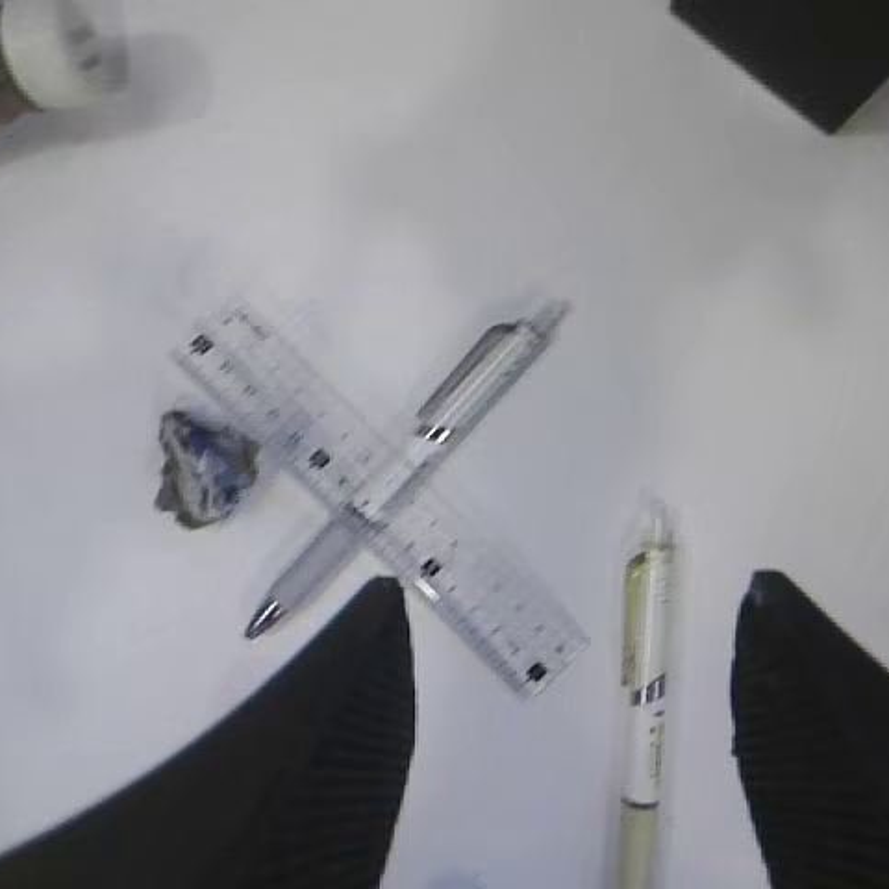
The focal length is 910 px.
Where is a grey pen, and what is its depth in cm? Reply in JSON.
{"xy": [508, 347], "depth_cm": 30.1}
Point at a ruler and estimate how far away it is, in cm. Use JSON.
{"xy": [236, 356], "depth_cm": 29.9}
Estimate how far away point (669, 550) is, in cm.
30.0
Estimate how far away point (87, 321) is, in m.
0.303
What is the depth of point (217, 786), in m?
0.072
